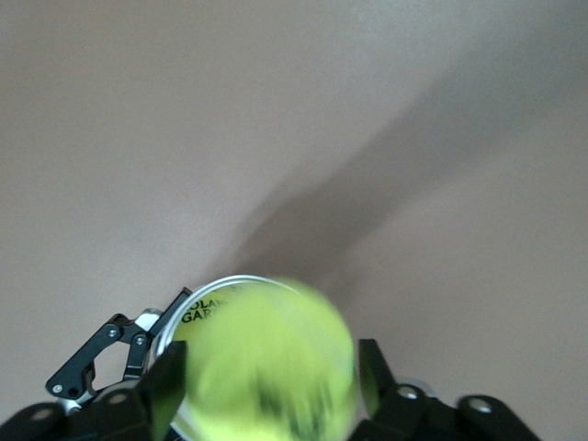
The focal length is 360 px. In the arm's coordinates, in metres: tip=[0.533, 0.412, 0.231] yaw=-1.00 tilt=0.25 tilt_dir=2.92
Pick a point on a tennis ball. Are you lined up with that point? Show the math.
Tennis ball: pixel (270, 367)
Where the gripper would land: (272, 351)
Offset right in the image ≈ 0.003 m
Offset up in the image ≈ 0.007 m (as if seen from straight overhead; perspective puts the point's pixel below the landing spot)
Image right, in the arm's axes = (cos(yaw), sin(yaw)) = (cos(-1.00), sin(-1.00)) = (0.540, -0.841)
Image up, in the arm's axes = (-sin(yaw), cos(yaw)) = (0.841, 0.540)
Move = offset right × image right + offset up × image up = 0.003 × (0.540, -0.841) + 0.007 × (0.841, 0.540) = (0.008, 0.001) m
Target = tip + move = (0.533, 0.412) + (0.008, 0.001) = (0.541, 0.413) m
Length of the move = √(0.008² + 0.001²) = 0.008 m
Lined up (within 0.02 m)? 0.008 < 0.02, so yes
